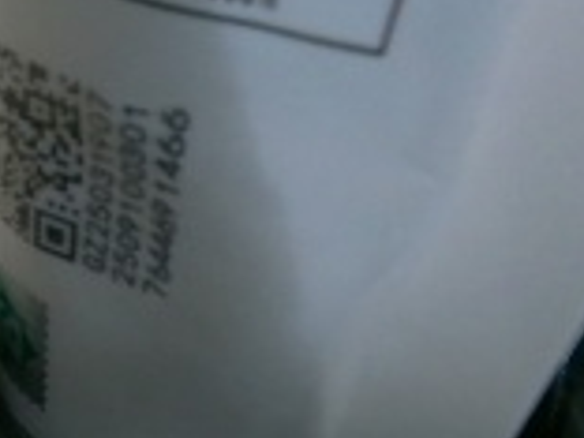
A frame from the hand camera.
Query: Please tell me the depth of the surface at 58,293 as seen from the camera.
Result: 6.5cm.
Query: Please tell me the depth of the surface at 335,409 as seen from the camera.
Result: 7.0cm.
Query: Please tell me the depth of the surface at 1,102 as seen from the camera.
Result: 5.7cm.
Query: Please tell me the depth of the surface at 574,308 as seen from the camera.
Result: 6.5cm.
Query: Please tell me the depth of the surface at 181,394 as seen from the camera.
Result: 6.8cm.
